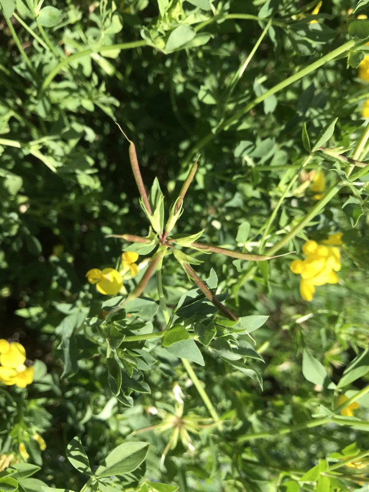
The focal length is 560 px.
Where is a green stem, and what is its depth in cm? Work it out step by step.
Pixel: (271, 92)
Edges: (183, 163), (361, 41)
Size in pixels = √((361 − 183)² + (163 − 41)²) = 216 px
True size ≈ 6.2 cm
Distance = focal length × true size ÷ size in pixels = 560 × 6.2 ÷ 216 = 16.1 cm
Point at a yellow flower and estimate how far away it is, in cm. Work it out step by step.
Pixel: (317, 266)
Edges: (301, 296), (337, 233)
Size in pixels = √((337 − 301)² + (296 − 233)²) = 73 px
True size ≈ 2.3 cm
Distance = focal length × true size ÷ size in pixels = 560 × 2.3 ÷ 73 = 17.6 cm
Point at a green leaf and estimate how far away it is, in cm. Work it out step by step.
Pixel: (123, 459)
Edges: (95, 475), (148, 444)
Size in pixels = √((148 − 95)² + (475 − 444)²) = 61 px
True size ≈ 1.7 cm
Distance = focal length × true size ÷ size in pixels = 560 × 1.7 ÷ 61 = 15.6 cm
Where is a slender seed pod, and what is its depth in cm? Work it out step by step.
Pixel: (234, 253)
Edges: (191, 245), (293, 252)
Size in pixels = √((293 − 191)² + (252 − 245)²) = 102 px
True size ≈ 2.4 cm
Distance = focal length × true size ÷ size in pixels = 560 × 2.4 ÷ 102 = 13.2 cm
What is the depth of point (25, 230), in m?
0.204
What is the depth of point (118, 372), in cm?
14.4
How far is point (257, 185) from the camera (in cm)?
19.1
